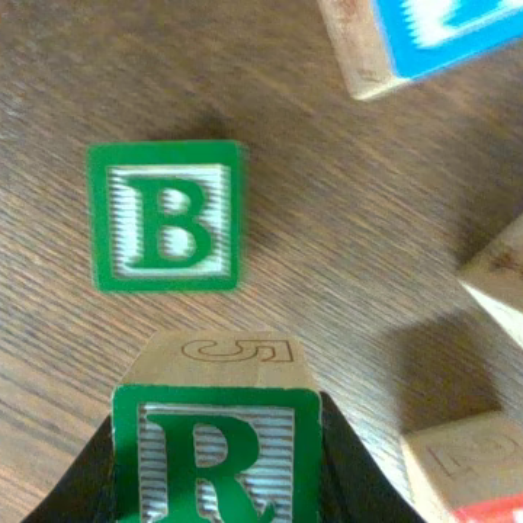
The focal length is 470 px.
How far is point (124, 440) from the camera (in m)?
0.061
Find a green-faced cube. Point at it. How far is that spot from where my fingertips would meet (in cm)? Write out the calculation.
Where the fingertips would meet: at (206, 429), depth ≈ 9.5 cm
Green-faced cube: at (167, 183), depth ≈ 9.3 cm
Forward = object depth - fingertip depth = 9.3 - 9.5 = -0.2 cm
Right of the fingertips ≈ -0.8 cm
Down from the fingertips ≈ -4.9 cm
Distance = √(forward² + right² + down²) = √((-0.2)² + (-0.8)² + (-4.9)²) = 5.0 cm
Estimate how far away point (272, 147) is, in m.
0.121
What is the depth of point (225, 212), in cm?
9.4
